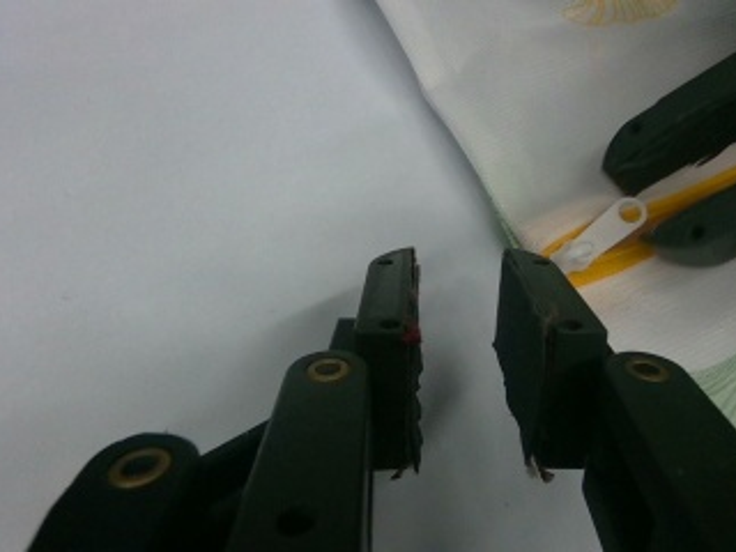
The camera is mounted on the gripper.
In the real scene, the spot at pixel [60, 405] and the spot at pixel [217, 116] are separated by nine centimetres, point to point.
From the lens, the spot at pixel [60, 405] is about twelve centimetres away.
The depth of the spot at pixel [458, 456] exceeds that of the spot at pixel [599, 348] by four centimetres.
